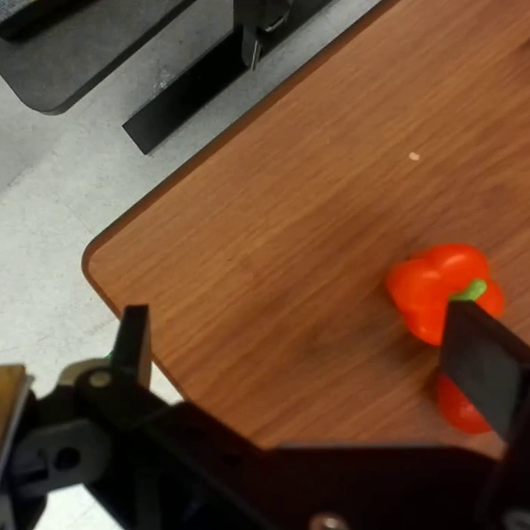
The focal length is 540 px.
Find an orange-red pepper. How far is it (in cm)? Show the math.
Position in the image: (442, 274)
Opposite edges: (401, 312), (489, 269)
Span in pixels = √((489 − 401)² + (312 − 269)²) = 98 px
Actual span ≈ 4.3 cm
Distance from the camera = focal length × actual span ÷ span in pixels = 540 × 4.3 ÷ 98 = 23.7 cm
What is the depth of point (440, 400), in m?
0.290
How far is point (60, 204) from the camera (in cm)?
103.9
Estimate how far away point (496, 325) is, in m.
0.139
